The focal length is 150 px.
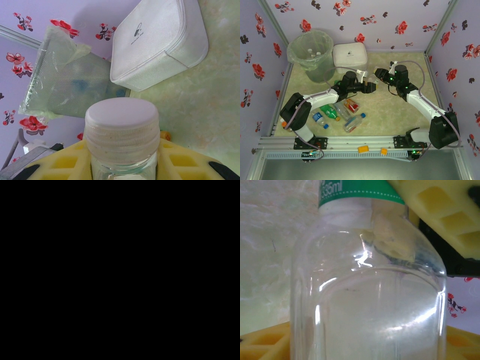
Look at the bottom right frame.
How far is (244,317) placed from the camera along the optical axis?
19.4 cm

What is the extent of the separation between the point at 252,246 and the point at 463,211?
0.29 metres

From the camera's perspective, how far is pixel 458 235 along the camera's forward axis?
5.8cm

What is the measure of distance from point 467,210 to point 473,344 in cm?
5.4

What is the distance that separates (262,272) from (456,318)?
69.2 centimetres

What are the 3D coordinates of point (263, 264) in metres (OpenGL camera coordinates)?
(-0.159, 0.009, -0.240)

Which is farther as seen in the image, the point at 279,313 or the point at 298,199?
the point at 298,199

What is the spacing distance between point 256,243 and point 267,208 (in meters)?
0.09

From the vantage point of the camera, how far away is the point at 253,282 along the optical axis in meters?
0.22

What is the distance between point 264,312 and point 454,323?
68.7cm

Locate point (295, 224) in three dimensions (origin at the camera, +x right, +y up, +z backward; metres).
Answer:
(-0.143, 0.101, -0.324)

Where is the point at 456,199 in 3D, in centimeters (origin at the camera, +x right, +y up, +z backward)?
(2.9, 2.1, -4.4)

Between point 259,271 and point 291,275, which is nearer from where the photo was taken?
point 259,271

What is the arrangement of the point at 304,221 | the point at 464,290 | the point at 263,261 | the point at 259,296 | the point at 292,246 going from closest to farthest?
the point at 259,296, the point at 263,261, the point at 292,246, the point at 304,221, the point at 464,290

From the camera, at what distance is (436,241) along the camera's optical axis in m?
0.11

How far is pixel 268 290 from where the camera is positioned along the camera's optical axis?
22.9cm

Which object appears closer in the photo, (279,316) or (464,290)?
(279,316)

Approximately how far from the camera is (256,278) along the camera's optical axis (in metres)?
0.22

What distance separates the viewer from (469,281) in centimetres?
52.7

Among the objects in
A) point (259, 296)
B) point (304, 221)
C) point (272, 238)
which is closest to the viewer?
point (259, 296)

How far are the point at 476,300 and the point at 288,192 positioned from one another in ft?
2.29

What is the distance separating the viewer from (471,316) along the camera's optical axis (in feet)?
1.86

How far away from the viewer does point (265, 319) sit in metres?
0.21
